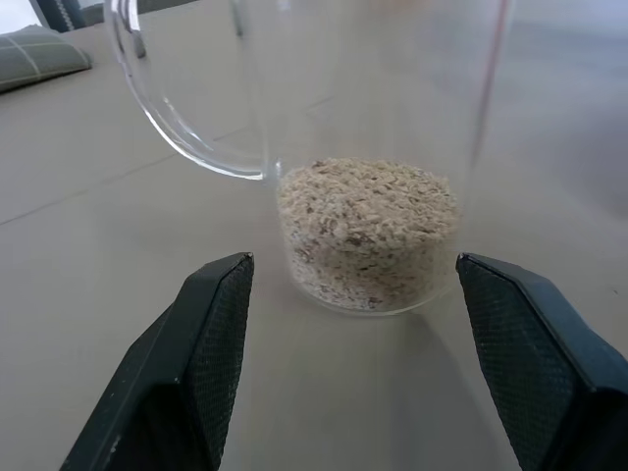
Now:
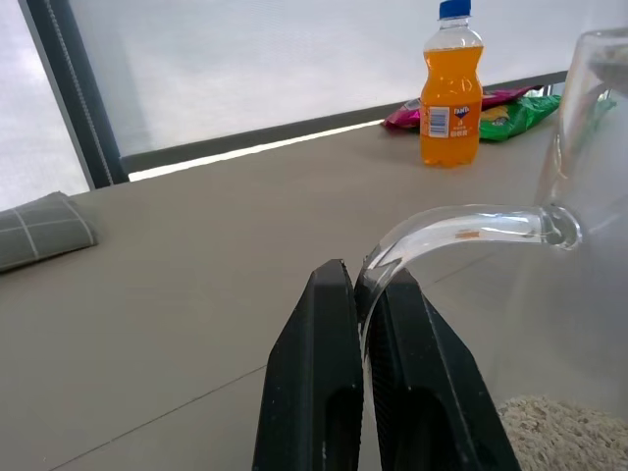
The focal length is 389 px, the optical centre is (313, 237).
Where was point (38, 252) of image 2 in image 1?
[39, 70]
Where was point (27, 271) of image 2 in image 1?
[33, 87]
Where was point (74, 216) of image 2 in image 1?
[62, 41]
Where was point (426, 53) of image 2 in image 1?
out of view
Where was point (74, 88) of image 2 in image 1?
out of view
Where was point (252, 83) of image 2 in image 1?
out of view
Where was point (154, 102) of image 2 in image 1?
out of view
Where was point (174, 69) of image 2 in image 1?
out of view
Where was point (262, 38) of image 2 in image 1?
out of view
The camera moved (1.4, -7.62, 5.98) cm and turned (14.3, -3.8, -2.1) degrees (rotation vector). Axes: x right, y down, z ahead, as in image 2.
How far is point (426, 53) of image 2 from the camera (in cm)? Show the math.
Match in image 1: out of view, so can't triangulate
Depth ≈ 39.4 cm
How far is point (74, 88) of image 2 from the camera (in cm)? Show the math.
Match in image 1: out of view, so can't triangulate
Depth ≈ 55.7 cm
